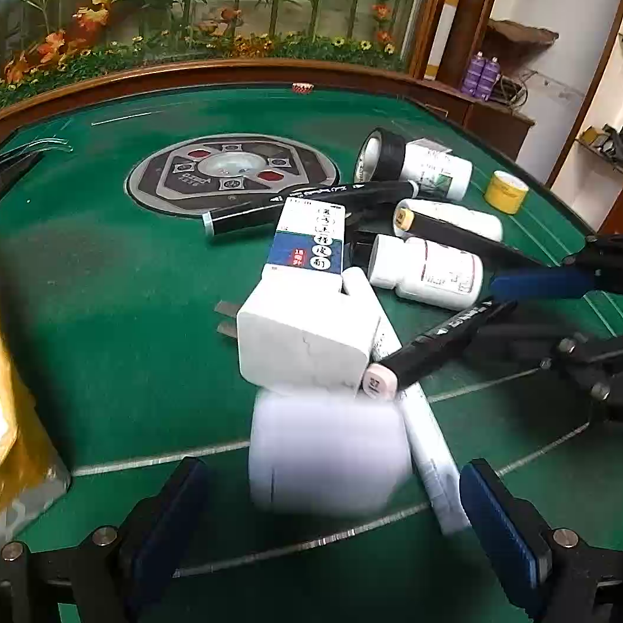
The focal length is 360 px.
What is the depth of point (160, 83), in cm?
83.3
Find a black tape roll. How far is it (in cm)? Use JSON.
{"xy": [381, 152], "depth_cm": 22.0}
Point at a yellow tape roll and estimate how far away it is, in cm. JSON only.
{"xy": [505, 191], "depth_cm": 30.7}
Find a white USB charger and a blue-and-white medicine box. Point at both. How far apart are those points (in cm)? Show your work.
White USB charger: at (328, 457), depth ≈ 10.6 cm
Blue-and-white medicine box: at (307, 238), depth ≈ 16.8 cm
Difference across the image ≈ 8.9 cm
Depth difference = 16.8 - 10.6 = 6.2 cm
Straight-line distance = sqrt(difference across the image^2 + depth difference^2) = sqrt(8.9^2 + 6.2^2) = 10.8 cm
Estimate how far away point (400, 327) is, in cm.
19.1
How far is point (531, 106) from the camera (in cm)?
120.0
